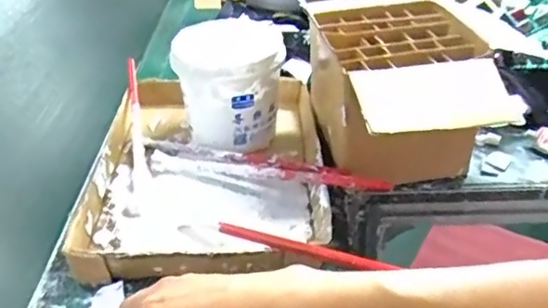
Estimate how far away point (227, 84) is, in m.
0.586
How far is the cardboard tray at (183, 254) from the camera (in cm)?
61.7
